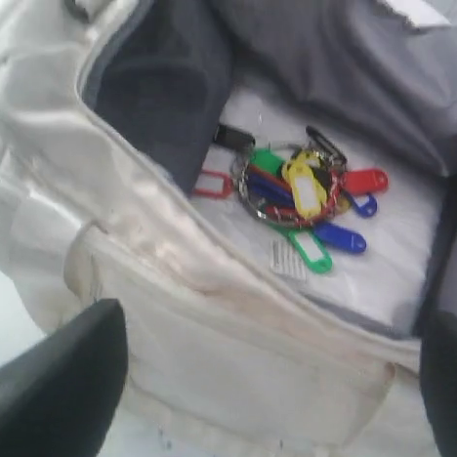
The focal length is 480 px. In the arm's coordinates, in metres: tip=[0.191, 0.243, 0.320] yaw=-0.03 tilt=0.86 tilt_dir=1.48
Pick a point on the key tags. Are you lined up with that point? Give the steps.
Key tags: pixel (304, 195)
Spot straight below the gripper: (238, 435)
Offset right in the picture ≈ 0.042 m
Offset up in the picture ≈ 0.174 m
Picture right, in the arm's axes = (cos(yaw), sin(yaw)) = (cos(-0.03), sin(-0.03)) = (1.000, -0.030)
Picture up, in the arm's axes = (-sin(yaw), cos(yaw)) = (0.030, 1.000)
Move = offset right * picture right + offset up * picture up = 0.042 * (1.000, -0.030) + 0.174 * (0.030, 1.000) = (0.047, 0.173) m
Goal = tip + move = (0.191, 0.243) + (0.047, 0.173) = (0.238, 0.416) m
Distance to move = sqrt(0.047^2 + 0.173^2) = 0.179 m
Lined up (within 0.02 m)? 0.179 >= 0.02, so no
